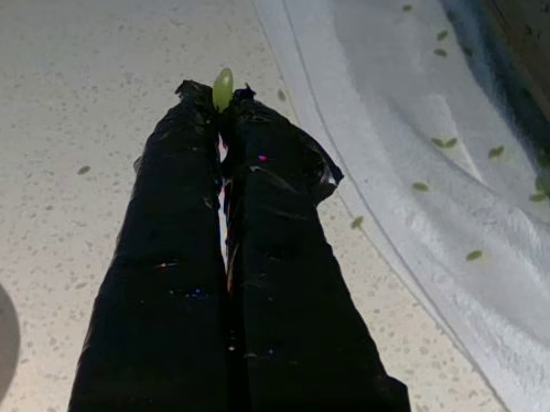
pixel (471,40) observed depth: 18.7 inches
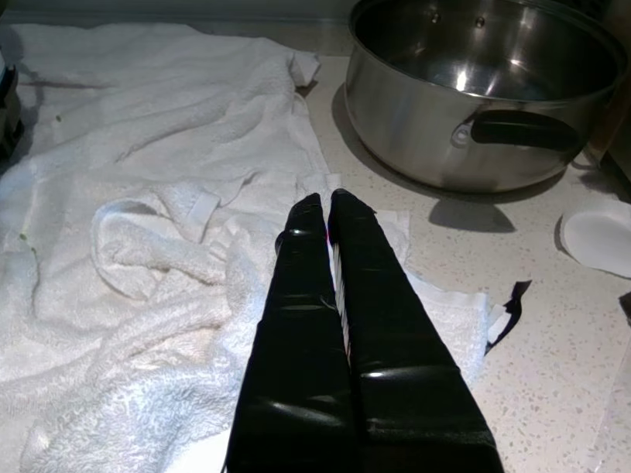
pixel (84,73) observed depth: 21.0 inches
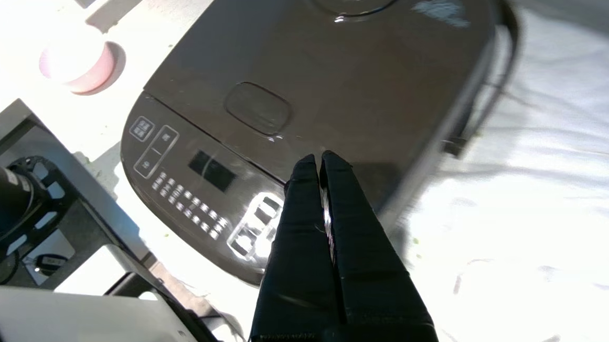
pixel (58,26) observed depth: 22.9 inches
